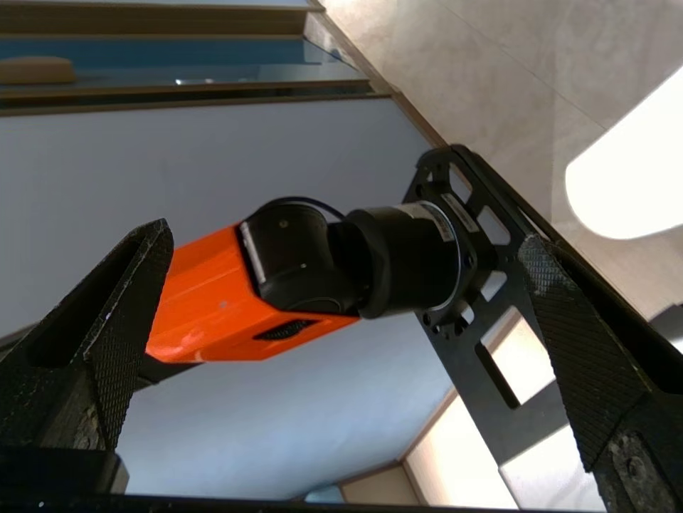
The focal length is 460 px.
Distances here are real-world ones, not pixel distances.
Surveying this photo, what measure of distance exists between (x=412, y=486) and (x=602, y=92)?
1.46 meters

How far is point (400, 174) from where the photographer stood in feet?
3.93

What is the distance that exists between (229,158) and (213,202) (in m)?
0.15

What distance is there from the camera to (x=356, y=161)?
46.85 inches

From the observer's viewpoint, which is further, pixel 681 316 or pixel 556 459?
pixel 681 316

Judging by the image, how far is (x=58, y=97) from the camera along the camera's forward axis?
1060 mm

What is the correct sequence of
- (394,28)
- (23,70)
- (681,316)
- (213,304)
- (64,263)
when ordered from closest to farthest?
(213,304)
(681,316)
(64,263)
(23,70)
(394,28)

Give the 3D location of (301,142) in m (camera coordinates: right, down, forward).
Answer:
(-0.109, -0.296, 1.181)

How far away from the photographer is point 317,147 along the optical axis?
3.889 feet

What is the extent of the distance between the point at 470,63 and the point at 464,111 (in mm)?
122

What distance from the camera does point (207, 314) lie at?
270 millimetres

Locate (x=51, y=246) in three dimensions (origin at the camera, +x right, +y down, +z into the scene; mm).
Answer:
(-544, -18, 815)

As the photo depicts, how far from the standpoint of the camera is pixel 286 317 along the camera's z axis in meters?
0.28

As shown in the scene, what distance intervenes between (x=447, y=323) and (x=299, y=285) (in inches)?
5.83

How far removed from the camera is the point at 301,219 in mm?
298

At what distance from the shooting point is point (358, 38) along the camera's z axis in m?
1.74

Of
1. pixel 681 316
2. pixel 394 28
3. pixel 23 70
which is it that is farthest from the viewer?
pixel 394 28

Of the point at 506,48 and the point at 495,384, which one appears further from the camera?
the point at 506,48

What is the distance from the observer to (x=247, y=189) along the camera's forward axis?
1032 millimetres

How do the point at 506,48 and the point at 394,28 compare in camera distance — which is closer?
the point at 506,48

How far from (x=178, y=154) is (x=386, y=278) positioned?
87.9cm

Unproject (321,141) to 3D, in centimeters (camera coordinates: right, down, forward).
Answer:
(-5.9, -30.3, 120.6)

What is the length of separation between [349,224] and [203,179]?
0.78 metres
